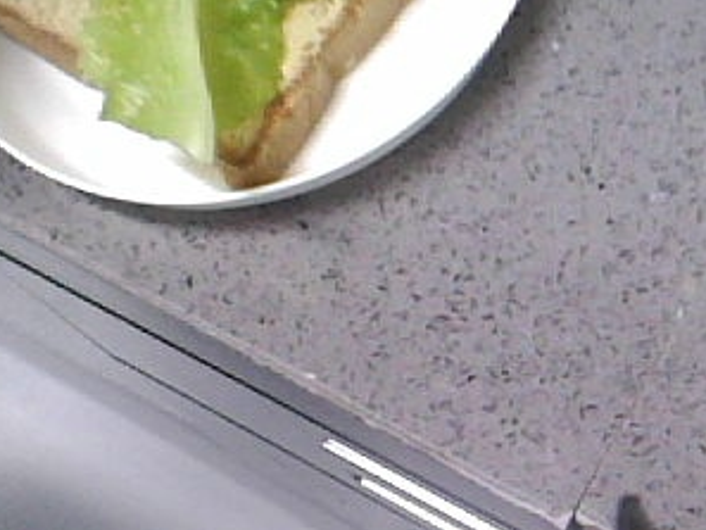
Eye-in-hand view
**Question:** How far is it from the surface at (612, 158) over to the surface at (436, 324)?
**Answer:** about 65 mm

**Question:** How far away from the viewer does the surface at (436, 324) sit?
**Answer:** about 301 mm

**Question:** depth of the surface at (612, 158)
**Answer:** about 309 mm

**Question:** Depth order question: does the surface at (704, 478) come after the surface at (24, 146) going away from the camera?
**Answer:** no

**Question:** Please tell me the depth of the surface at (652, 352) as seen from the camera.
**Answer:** about 286 mm

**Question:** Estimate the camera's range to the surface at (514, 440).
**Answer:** about 284 mm

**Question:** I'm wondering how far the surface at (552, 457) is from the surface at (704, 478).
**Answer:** about 36 mm

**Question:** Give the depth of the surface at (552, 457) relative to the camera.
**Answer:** about 281 mm

